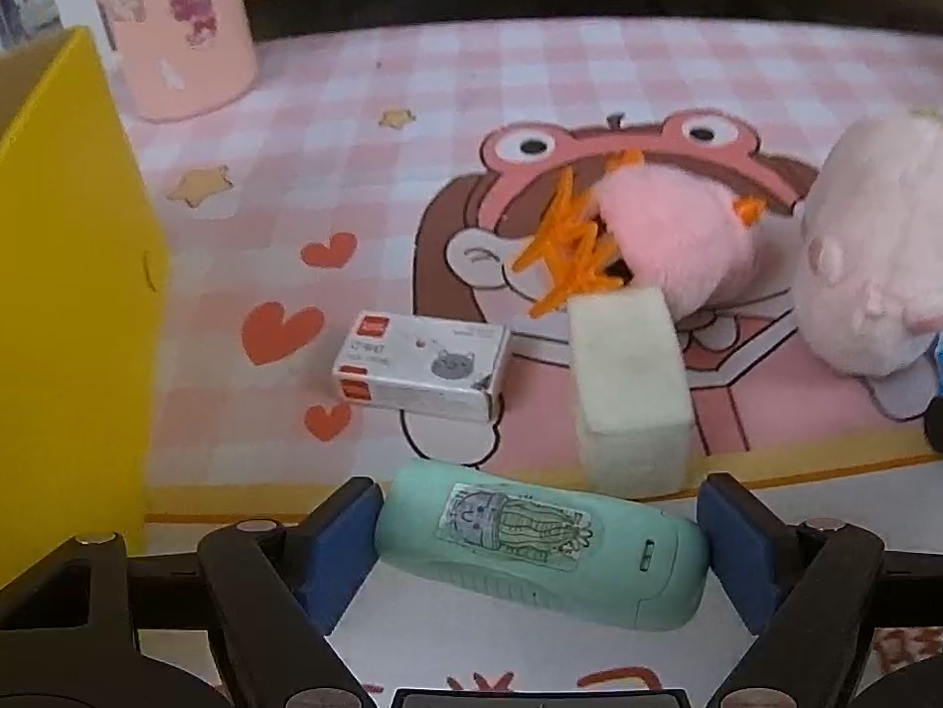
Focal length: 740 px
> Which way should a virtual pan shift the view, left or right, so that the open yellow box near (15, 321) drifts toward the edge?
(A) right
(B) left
(A) right
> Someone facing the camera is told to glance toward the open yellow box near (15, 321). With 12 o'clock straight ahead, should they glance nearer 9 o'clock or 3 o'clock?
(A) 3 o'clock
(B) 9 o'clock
(A) 3 o'clock
